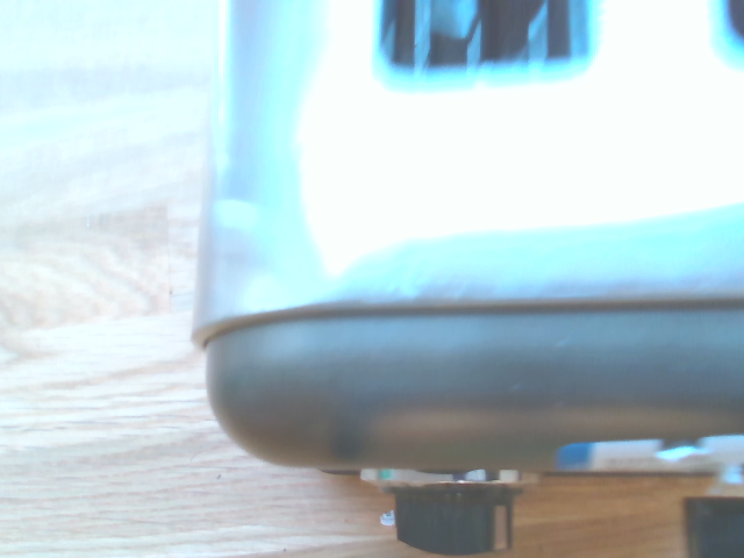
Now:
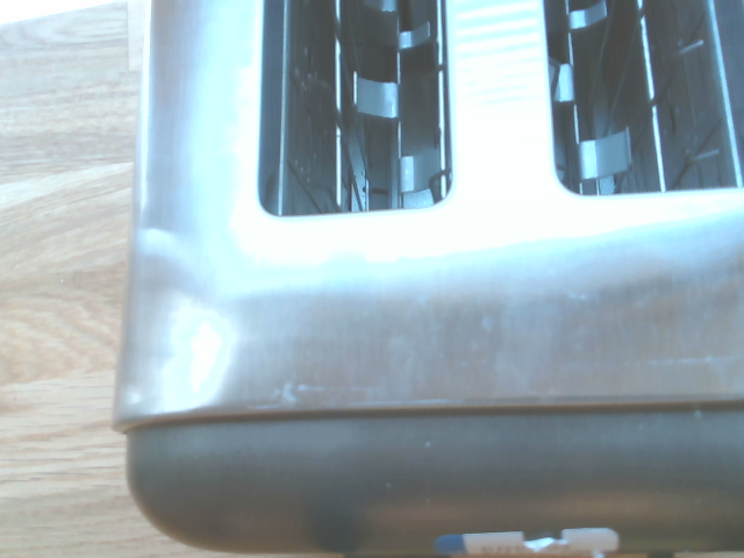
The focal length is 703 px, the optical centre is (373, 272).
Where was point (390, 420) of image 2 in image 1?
[521, 316]
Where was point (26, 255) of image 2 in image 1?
[49, 197]
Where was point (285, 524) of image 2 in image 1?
[396, 431]
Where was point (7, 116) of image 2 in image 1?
[29, 54]
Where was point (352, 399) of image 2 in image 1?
[480, 292]
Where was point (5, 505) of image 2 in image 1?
[27, 454]
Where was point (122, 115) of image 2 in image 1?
[151, 54]
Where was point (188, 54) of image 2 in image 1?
out of view
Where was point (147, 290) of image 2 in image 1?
[242, 179]
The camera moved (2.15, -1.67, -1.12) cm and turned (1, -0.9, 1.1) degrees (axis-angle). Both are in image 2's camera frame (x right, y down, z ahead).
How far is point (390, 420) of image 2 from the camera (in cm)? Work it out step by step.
Match in image 1: (521, 316)
Lens distortion: small
With the camera's turn undone = (521, 316) rotated by (-1, 0.9, -1.1) degrees = (534, 326)
Disparity in x = 534 - 390 = 144 px
Pixels from centre = 534 - 373 = 161 px
Depth = (focal length · move right - pixels from centre · move ahead) / disparity = (703 · 2.15 - 161 · (-1.12)) / 144 = (1511.45 - (-180.32)) / 144 = 1691.77 / 144 = 11.7 cm
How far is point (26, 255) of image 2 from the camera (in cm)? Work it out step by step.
Match in image 1: (49, 197)
Lens distortion: small
With the camera's turn undone = (49, 197) rotated by (-1, 0.9, -1.1) degrees = (62, 216)
Disparity in y = 216 - 255 = -39 px
Pixels from centre = 216 - 272 = -56 px
Depth = (focal length · move down - pixels from centre · move ahead) / disparity = (703 · (-1.67) - (-56) · (-1.12)) / (-39) = (-1174.01 - 62.72) / (-39) = -1236.73 / (-39) = 31.7 cm
